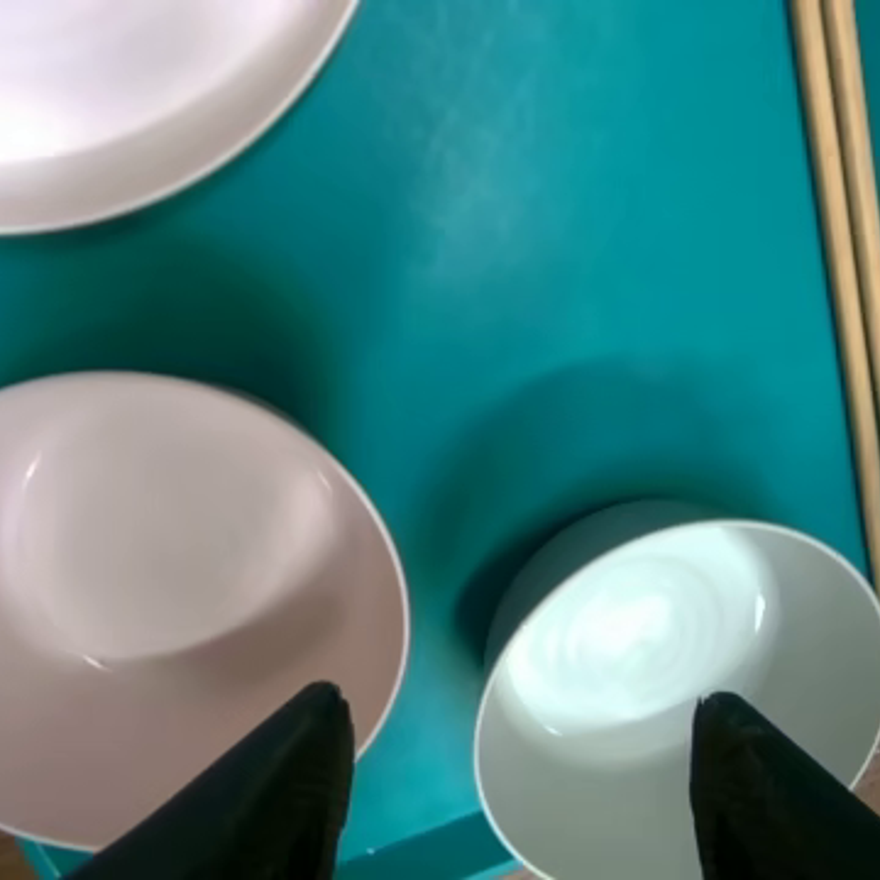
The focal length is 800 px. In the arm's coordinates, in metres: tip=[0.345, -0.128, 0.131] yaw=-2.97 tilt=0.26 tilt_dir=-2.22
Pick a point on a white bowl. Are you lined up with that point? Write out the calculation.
White bowl: at (722, 607)
Going straight down, the gripper lands at: (430, 429)
Offset right in the image ~ 0.094 m
Offset up in the image ~ -0.063 m
Image right, in the arm's axes = (cos(yaw), sin(yaw)) = (cos(-2.97), sin(-2.97)) = (-0.985, -0.171)
Image up, in the arm's axes = (-sin(yaw), cos(yaw)) = (0.171, -0.985)
Move = offset right * image right + offset up * image up = 0.094 * (-0.985, -0.171) + (-0.063) * (0.171, -0.985) = (-0.103, 0.046) m
New position = tip + move = (0.345, -0.128) + (-0.103, 0.046) = (0.242, -0.082) m
Distance to move = sqrt((-0.103)**2 + 0.046**2) = 0.113 m
Lined up (within 0.02 m)? 0.113 >= 0.02, so no
